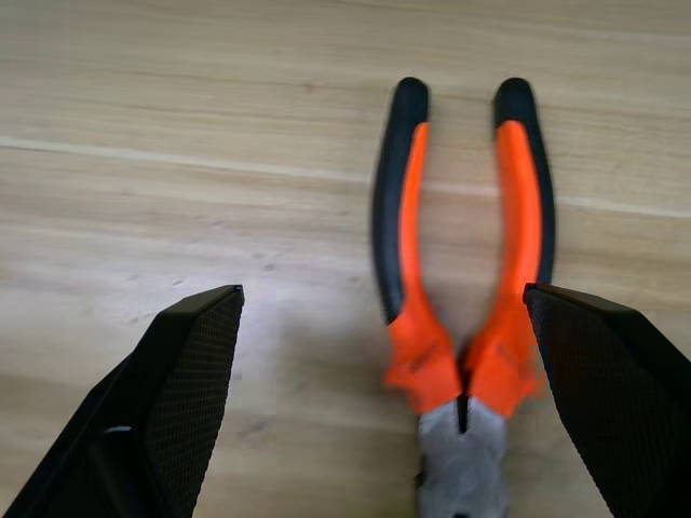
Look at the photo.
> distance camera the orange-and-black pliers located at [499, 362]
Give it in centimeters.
12.6 centimeters
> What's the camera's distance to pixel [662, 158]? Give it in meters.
0.157 meters
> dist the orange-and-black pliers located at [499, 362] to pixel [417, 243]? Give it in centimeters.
4.9 centimeters
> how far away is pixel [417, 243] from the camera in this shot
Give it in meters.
0.153 meters
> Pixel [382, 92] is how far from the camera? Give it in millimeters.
167 millimeters
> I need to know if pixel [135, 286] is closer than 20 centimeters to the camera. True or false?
true
